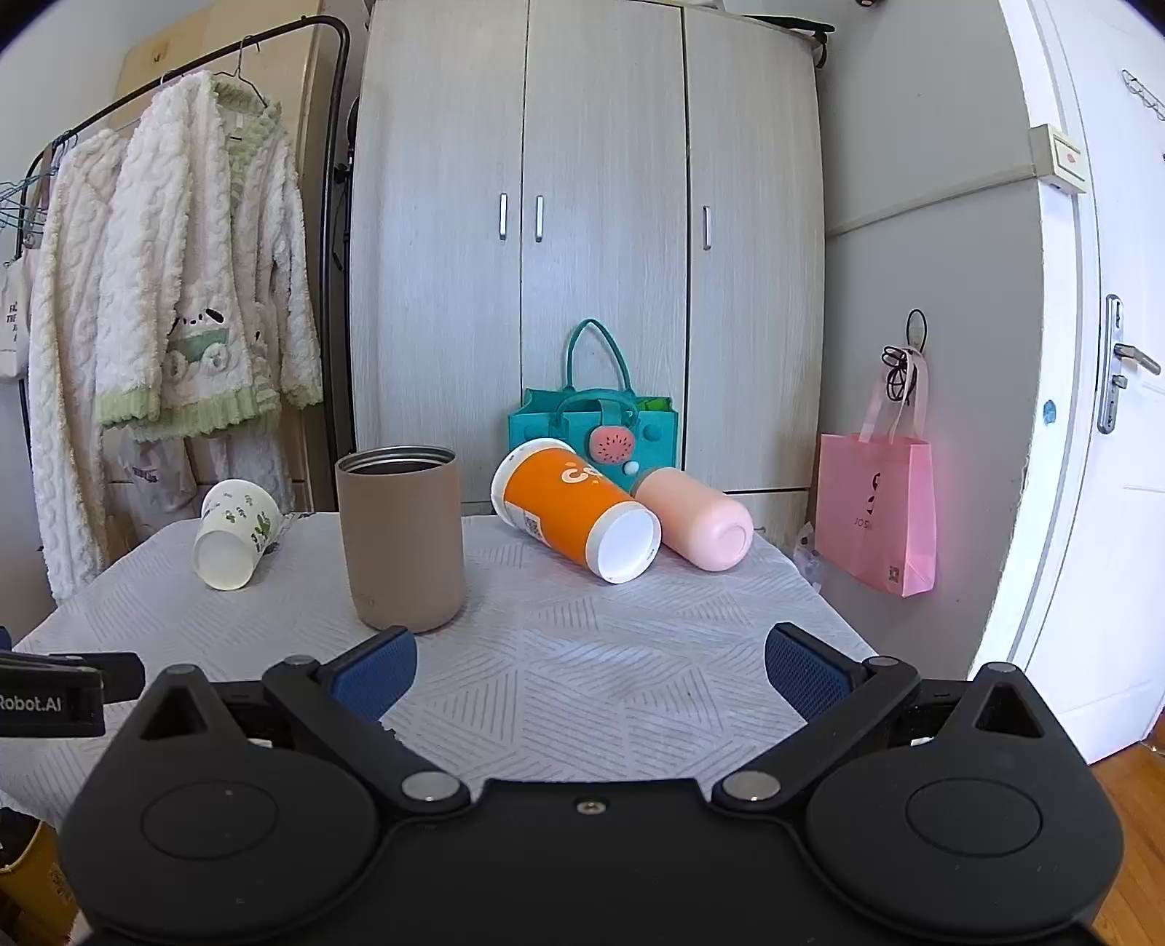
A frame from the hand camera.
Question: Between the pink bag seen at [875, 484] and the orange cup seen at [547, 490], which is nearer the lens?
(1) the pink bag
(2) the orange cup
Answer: 2

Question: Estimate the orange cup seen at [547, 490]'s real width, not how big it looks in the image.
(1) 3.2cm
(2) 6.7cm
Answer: 2

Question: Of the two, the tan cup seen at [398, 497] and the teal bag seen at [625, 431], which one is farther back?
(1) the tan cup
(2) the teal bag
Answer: 2

